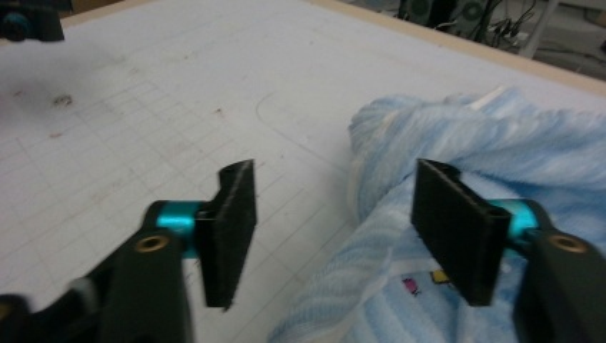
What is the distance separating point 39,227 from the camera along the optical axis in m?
0.20

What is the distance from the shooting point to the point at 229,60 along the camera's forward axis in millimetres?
338

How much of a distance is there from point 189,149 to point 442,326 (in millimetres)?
205

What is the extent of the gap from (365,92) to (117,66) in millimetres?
266

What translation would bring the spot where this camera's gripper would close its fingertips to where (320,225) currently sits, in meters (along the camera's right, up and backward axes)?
(0.003, -0.025, -0.082)

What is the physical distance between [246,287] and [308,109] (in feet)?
0.54

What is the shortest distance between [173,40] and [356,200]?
0.32 metres

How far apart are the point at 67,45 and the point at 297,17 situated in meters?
0.28

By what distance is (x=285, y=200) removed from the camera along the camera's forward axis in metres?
0.21

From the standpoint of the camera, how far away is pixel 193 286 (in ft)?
0.56

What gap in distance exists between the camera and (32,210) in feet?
0.68

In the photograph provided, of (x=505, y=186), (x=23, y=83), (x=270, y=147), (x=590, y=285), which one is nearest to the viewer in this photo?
(x=590, y=285)

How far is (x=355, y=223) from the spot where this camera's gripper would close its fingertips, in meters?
0.09

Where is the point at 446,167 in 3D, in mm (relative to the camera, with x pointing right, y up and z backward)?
(43, 1, -93)

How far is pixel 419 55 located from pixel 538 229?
31.0 centimetres

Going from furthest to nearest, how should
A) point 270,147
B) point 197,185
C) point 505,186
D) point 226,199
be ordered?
point 270,147 > point 197,185 > point 505,186 > point 226,199

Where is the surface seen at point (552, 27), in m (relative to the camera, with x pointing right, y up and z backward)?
(1.419, 0.818, -1.745)

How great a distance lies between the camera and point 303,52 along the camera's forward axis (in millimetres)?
348

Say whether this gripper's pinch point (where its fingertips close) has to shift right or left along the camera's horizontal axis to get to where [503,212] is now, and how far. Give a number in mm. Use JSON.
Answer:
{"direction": "right", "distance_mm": 36}

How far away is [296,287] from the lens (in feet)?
0.55

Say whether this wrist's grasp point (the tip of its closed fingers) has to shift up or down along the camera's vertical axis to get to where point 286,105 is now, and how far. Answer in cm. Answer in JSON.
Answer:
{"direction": "up", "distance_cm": 6.9}

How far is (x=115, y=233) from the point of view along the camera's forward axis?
0.636ft

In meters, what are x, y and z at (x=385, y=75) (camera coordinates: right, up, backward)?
(0.084, 0.098, -0.312)

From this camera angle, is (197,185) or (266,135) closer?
(197,185)

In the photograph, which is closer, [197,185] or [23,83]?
[197,185]

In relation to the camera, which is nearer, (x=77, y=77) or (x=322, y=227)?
(x=322, y=227)

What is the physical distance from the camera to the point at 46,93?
0.30 metres
